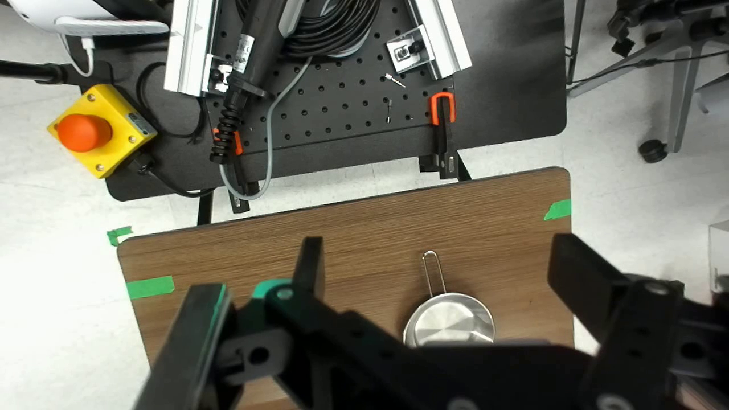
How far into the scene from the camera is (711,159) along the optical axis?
1.398m

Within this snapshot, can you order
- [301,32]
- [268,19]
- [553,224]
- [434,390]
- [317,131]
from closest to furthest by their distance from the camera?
1. [434,390]
2. [268,19]
3. [301,32]
4. [317,131]
5. [553,224]

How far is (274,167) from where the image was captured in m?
0.526

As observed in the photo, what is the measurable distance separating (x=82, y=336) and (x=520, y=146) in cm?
148.3

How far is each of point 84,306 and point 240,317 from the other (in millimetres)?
1453

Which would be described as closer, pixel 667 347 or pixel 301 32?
pixel 667 347

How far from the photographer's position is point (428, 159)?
0.576 metres

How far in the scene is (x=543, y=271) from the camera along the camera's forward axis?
0.633 metres

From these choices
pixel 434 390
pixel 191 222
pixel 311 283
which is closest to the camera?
pixel 434 390

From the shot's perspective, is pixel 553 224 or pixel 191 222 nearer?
pixel 553 224

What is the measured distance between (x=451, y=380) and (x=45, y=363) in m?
1.666

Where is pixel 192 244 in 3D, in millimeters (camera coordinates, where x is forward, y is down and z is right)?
(551, 50, -229)

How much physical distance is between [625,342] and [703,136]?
168.1cm

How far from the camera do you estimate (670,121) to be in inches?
50.97

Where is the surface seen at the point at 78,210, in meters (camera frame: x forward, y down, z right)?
(1.194, 0.013, -0.821)

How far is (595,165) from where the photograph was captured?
1.348 metres

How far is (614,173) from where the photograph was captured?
1.366 m

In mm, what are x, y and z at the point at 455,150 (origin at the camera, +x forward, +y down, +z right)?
(503, -68, 109)

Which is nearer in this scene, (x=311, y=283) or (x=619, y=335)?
(x=619, y=335)

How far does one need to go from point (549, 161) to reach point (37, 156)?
1.489 m

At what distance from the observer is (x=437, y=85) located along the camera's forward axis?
514mm

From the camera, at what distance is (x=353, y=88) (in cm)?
50.4

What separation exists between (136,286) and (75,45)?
0.300 meters
